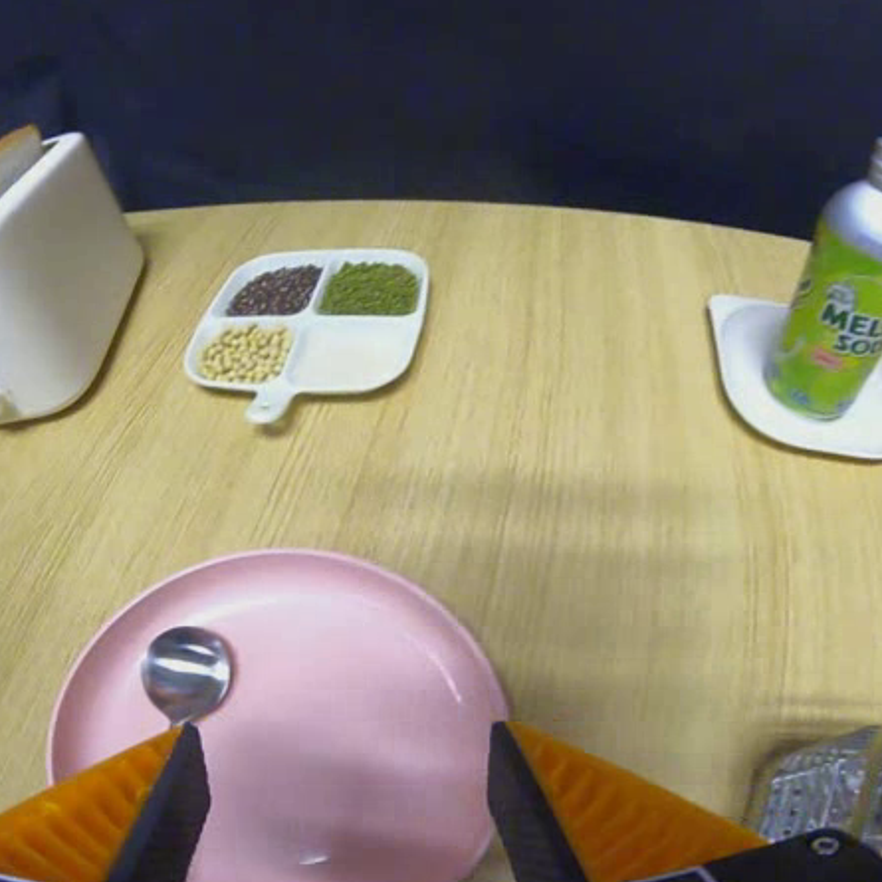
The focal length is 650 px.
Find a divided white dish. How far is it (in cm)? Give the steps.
Location: (312, 320)
Endpoints: (185, 368), (430, 286)
Size in the image = sqrt((430 - 185)**2 + (368 - 286)**2) = 258 px
Physical size ~ 18.3 cm
Distance = focal length * physical size / size in the image = 650 * 18.3 / 258 = 46.1 cm
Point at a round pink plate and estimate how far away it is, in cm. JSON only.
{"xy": [331, 770], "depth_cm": 25.5}
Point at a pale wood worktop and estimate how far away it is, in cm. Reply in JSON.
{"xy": [569, 472], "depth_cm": 33.5}
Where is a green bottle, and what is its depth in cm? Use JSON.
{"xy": [853, 284], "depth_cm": 23.5}
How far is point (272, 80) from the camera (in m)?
0.57
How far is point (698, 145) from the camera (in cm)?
45.6
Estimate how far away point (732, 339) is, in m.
0.37
